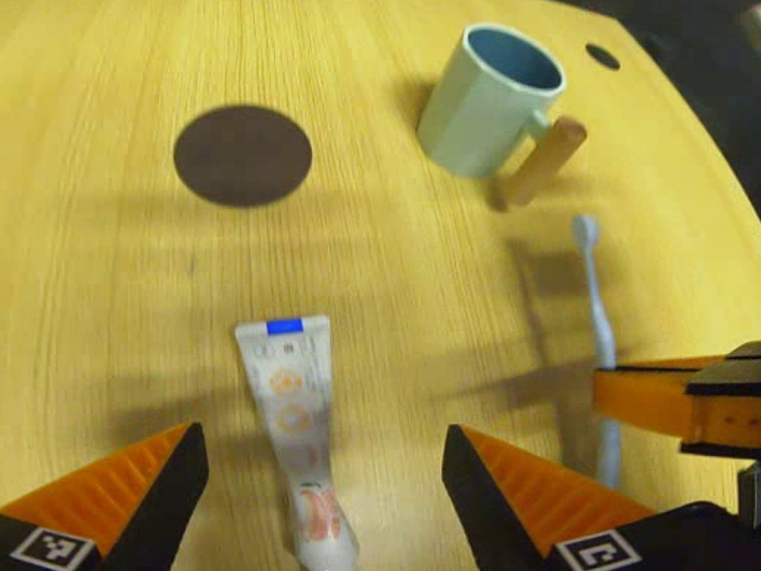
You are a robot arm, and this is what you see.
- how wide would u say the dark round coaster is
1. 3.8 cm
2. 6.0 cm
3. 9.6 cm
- 3. 9.6 cm
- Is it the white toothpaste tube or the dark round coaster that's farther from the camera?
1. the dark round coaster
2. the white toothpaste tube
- 1. the dark round coaster
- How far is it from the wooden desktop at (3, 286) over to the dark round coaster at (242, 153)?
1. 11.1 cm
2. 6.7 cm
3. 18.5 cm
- 3. 18.5 cm
